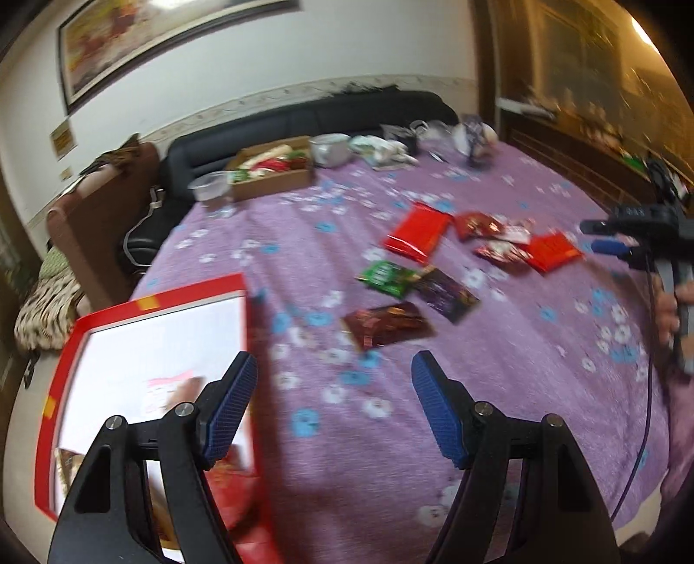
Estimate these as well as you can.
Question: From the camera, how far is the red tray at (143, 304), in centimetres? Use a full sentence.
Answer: The z-distance from the camera to the red tray at (143, 304) is 24.8cm.

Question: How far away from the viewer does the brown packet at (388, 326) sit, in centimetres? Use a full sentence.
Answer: Measured from the camera, the brown packet at (388, 326) is 21.4cm away.

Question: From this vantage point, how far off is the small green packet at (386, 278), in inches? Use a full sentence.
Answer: The distance between the lens and the small green packet at (386, 278) is 10.0in.

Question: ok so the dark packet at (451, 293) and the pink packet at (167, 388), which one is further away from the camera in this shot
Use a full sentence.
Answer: Between the dark packet at (451, 293) and the pink packet at (167, 388), the greater distance from the camera belongs to the dark packet.

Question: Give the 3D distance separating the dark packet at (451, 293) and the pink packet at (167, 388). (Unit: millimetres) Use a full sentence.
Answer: Taking depth into account, the dark packet at (451, 293) and the pink packet at (167, 388) are 277mm apart.

